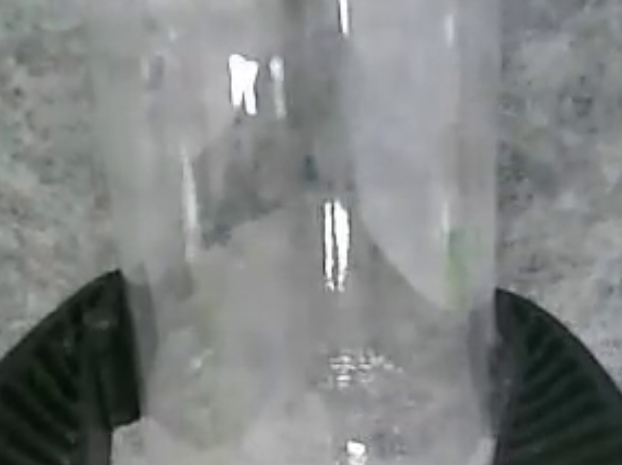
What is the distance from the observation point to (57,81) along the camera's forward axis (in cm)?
12.5

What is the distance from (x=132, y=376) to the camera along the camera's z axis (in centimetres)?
12.0

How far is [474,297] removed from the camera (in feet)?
0.433

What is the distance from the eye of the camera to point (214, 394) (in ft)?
0.435

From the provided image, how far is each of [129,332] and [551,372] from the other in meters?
0.050

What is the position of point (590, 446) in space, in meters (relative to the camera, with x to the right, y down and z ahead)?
(0.027, 0.021, 0.097)

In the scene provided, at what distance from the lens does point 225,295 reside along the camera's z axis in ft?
0.414

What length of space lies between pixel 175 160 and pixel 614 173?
6.0 cm

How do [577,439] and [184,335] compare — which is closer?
[577,439]

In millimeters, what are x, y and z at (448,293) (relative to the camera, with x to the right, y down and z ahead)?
(18, 8, 130)

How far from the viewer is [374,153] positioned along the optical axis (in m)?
0.119

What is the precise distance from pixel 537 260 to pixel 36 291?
0.231ft

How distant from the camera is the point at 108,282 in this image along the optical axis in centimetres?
12.9

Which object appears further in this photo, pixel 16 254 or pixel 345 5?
pixel 16 254

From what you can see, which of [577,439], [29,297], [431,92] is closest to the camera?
[577,439]

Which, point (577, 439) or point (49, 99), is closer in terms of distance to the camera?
point (577, 439)

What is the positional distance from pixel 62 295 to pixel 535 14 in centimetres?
7.5

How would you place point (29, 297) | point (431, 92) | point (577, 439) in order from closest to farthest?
point (577, 439) < point (431, 92) < point (29, 297)

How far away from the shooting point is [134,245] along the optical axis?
131mm

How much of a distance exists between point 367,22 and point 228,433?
0.059m

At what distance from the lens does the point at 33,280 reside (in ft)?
0.453

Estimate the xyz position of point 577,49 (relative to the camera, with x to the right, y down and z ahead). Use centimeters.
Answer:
(3.5, -2.4, 12.6)
